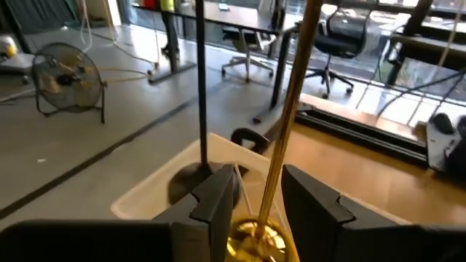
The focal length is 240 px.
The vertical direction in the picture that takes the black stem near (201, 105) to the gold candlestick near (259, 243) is down.
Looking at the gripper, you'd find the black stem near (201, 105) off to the left in this shot.
